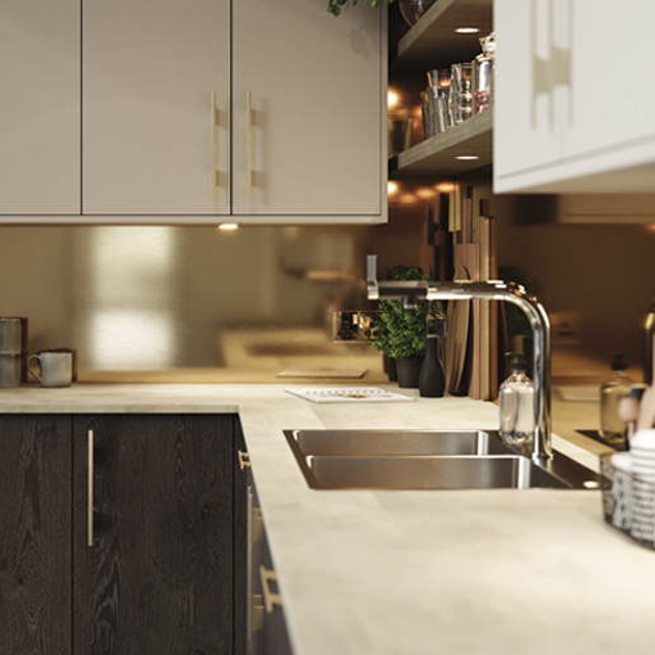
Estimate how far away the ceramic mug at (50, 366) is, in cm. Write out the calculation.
Edge pixels: (27, 368), (74, 368)
True span ≈ 14.0 cm
Span in pixels = 74 − 27 = 47 px
Focal length ≈ 1180 px
Distance from the camera = focal length × true span ÷ span in pixels = 1180 × 14.0 ÷ 47 = 351.5 cm
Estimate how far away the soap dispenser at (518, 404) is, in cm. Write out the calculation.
Edge pixels: (517, 353), (515, 451)
True span ≈ 19.7 cm
Span in pixels = √((517 − 515)² + (451 − 353)²) = 98 px
Distance from the camera = focal length × true span ÷ span in pixels = 1180 × 19.7 ÷ 98 = 237.2 cm
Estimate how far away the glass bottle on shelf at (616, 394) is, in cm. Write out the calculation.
Edge pixels: (620, 353), (608, 445)
True span ≈ 17.6 cm
Span in pixels = √((620 − 608)² + (445 − 353)²) = 93 px
Distance from the camera = focal length × true span ÷ span in pixels = 1180 × 17.6 ÷ 93 = 223.3 cm
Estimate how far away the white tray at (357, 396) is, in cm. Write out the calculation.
Edge pixels: (292, 394), (404, 395)
True span ≈ 31.6 cm
Span in pixels = √((404 − 292)² + (395 − 394)²) = 112 px
Distance from the camera = focal length × true span ÷ span in pixels = 1180 × 31.6 ÷ 112 = 332.9 cm
